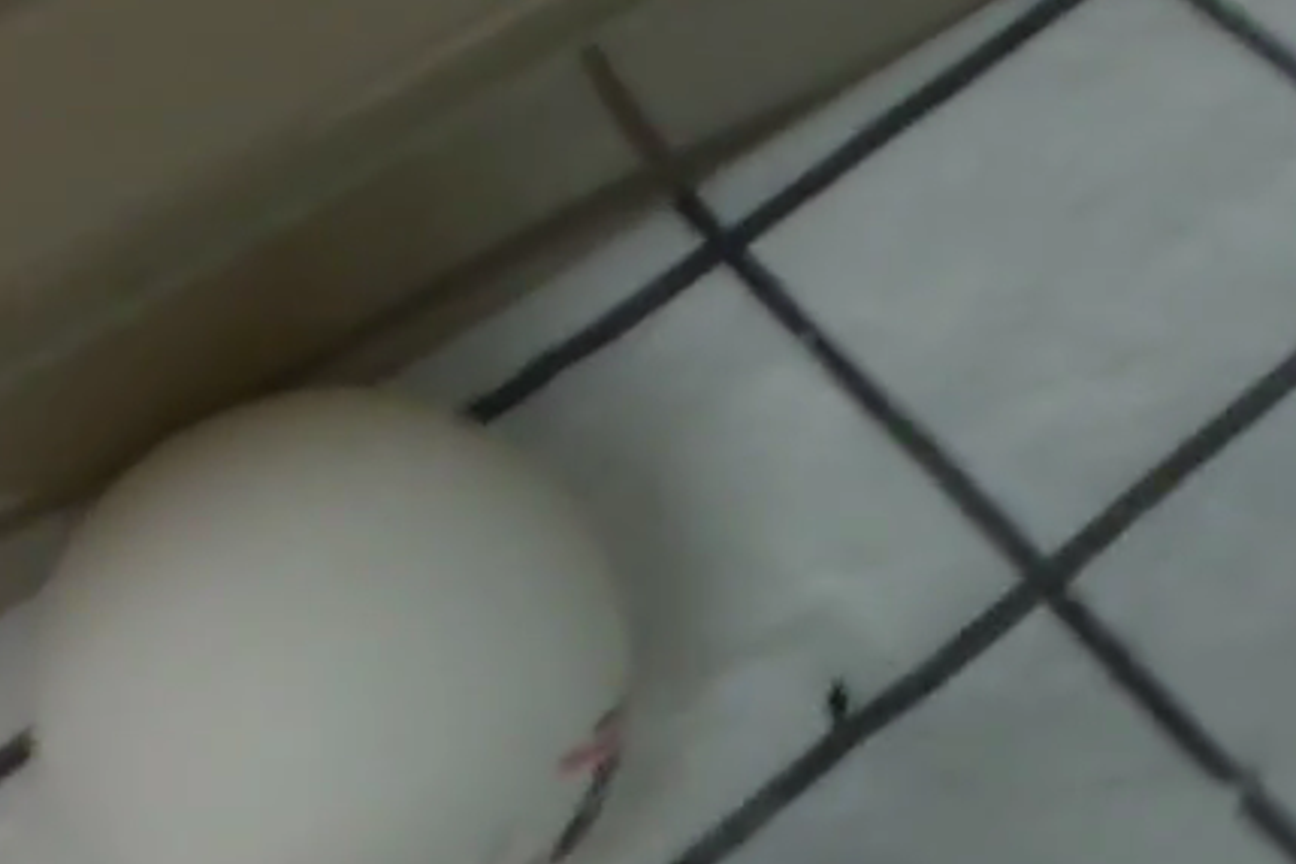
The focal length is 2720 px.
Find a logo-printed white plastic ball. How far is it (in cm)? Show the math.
Pixel: (336, 605)
Edge pixels: (82, 524), (588, 825)
Span in the image = sqrt((588 - 82)^2 + (825 - 524)^2) = 589 px
Actual span: about 4.0 cm
Distance = focal length * actual span / span in the image = 2720 * 4.0 / 589 = 18.5 cm
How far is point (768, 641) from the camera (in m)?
0.213
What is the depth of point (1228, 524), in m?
0.220
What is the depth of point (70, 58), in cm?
13.8
